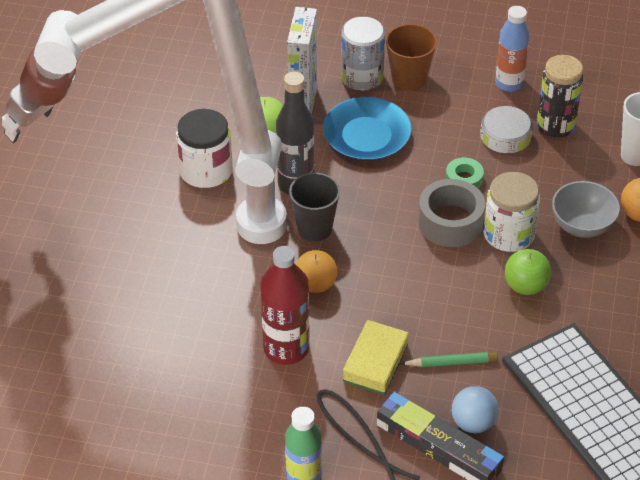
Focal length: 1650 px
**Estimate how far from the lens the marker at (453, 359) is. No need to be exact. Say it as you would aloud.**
two hundred forty-four centimetres

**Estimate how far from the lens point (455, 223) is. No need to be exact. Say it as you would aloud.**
two hundred fifty-seven centimetres

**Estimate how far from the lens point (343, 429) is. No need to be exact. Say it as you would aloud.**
two hundred thirty-six centimetres

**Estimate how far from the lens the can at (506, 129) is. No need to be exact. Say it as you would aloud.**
two hundred seventy-three centimetres

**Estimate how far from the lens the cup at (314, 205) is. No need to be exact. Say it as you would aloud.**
two hundred sixty-three centimetres

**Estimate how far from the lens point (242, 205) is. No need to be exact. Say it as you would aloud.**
two hundred sixty-one centimetres

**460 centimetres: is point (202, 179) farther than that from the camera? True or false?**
false

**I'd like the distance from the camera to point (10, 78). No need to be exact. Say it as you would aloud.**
two hundred eighty-six centimetres

